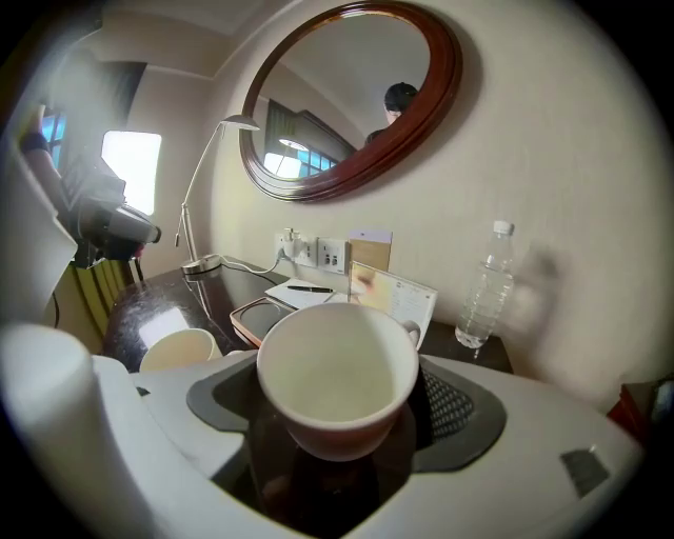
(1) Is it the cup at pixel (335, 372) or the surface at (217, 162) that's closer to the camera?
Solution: cup at pixel (335, 372)
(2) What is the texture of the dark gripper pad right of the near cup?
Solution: It has a raised, grid-like texture of small bumps.
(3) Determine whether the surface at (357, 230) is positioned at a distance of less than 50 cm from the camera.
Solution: yep
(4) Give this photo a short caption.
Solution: Gripper with a cup at a hotel-style desk
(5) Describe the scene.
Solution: A wide-angle view shows a dark, glossy desk against a pale wall, with a pale cup held close to the camera. A desk lamp, a clear plastic bottle, a pen on paper and a standing card are around it, and another cup is to the left. An oval mirror with a wooden frame hangs above and reflects part of a person in a black cap.
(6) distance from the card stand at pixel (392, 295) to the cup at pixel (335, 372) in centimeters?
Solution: 18.2
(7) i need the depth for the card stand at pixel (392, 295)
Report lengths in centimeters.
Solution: 25.5
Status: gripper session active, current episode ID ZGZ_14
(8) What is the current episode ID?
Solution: The current episode ID is ZGZ_14.
